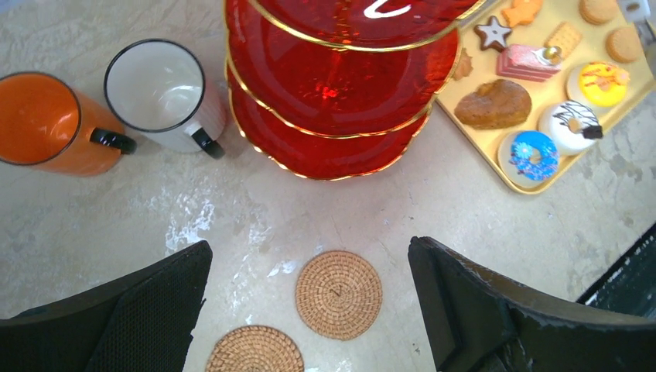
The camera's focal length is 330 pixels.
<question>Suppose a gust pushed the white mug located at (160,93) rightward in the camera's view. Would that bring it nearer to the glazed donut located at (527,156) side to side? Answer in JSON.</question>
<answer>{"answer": "yes"}</answer>
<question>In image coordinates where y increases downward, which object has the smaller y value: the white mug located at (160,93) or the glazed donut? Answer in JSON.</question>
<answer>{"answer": "the white mug"}</answer>
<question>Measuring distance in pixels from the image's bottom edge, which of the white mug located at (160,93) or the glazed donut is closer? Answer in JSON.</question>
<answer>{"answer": "the glazed donut"}</answer>
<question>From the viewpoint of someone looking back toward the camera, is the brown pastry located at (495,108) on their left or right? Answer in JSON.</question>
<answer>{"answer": "left"}</answer>
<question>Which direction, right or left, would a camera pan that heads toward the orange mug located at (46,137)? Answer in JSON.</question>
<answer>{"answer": "left"}</answer>
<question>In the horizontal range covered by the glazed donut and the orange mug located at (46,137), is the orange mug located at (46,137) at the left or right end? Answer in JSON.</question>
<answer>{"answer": "left"}</answer>
